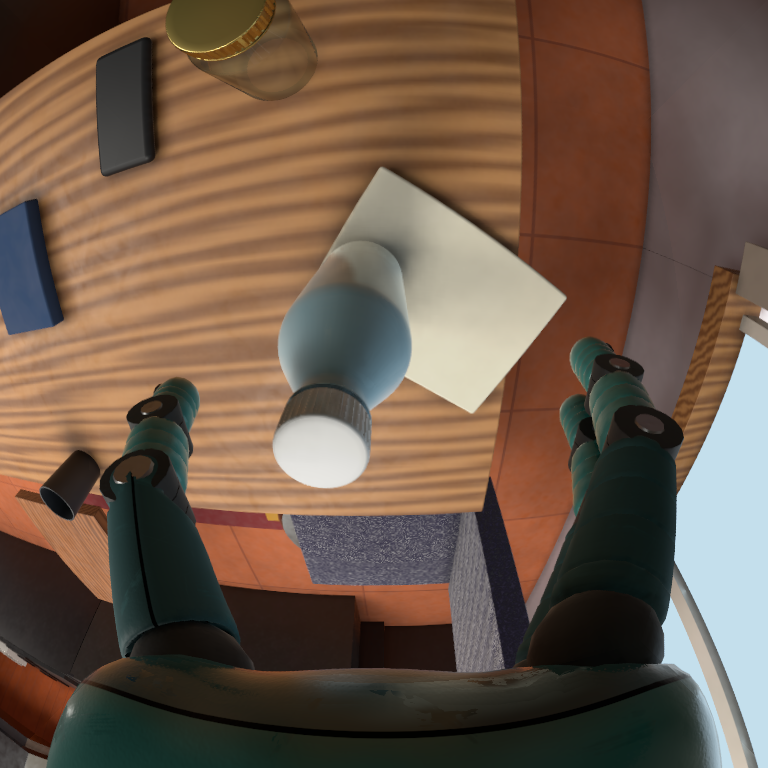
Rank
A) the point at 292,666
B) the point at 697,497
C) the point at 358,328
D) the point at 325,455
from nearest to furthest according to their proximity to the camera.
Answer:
the point at 325,455 → the point at 358,328 → the point at 697,497 → the point at 292,666

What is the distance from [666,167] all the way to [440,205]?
103.1 centimetres

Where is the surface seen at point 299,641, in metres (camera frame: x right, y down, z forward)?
(-0.445, 1.355, 1.653)

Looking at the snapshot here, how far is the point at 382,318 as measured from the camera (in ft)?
0.544

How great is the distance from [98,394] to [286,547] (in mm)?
1525

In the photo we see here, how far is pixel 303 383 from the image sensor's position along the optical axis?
14.2 cm

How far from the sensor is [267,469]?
43.4 centimetres

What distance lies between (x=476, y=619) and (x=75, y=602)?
2.771m

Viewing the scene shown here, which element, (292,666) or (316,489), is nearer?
(316,489)

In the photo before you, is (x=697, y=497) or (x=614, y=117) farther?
(x=614, y=117)

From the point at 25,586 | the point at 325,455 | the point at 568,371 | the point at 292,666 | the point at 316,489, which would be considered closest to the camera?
the point at 325,455

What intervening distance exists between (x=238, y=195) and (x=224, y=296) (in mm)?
95

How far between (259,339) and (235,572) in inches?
78.38

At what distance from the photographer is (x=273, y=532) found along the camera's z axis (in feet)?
5.357

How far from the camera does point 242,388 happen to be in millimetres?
378

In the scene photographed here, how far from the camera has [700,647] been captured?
535 millimetres

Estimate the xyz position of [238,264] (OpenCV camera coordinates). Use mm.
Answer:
(-131, -107, 313)

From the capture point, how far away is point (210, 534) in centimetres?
167.2

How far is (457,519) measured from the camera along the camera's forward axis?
80.0 centimetres

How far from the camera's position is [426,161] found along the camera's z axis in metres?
0.270

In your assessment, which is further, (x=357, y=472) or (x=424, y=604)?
(x=424, y=604)

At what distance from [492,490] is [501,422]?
2.110 ft

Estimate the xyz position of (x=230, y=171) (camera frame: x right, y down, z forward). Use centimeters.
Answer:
(-13.1, -18.1, 27.1)
